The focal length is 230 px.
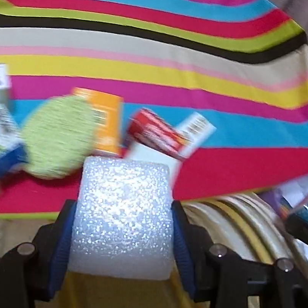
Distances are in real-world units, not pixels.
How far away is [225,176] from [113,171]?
188mm

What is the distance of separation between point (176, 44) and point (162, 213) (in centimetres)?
39.1

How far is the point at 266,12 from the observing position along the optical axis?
0.51 meters

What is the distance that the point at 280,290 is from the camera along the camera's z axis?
0.06 meters

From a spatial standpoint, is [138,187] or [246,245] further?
[246,245]

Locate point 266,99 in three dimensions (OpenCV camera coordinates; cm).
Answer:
(24.5, -11.3, 45.1)

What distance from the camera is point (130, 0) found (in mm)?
455

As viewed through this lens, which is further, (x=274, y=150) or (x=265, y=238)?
(x=274, y=150)

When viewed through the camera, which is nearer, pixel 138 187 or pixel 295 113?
pixel 138 187

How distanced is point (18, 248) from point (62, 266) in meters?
0.02

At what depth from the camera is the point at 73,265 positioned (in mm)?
98

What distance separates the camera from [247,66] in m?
0.50

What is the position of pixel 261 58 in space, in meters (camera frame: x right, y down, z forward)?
(0.281, -0.237, 0.518)

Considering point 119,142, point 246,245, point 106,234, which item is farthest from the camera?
point 119,142

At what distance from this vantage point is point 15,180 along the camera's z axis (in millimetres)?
177

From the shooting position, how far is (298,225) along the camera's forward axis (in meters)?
0.18

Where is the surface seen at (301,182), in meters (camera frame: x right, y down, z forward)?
(0.259, 0.052, 0.348)

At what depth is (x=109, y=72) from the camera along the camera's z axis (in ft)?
0.98

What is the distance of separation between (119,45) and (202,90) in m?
0.15

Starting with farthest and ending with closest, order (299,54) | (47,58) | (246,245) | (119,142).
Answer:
(299,54)
(47,58)
(119,142)
(246,245)

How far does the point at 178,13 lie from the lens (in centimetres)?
50.3

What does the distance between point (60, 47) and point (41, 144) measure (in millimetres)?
190

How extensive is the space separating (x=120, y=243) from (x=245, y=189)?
220mm
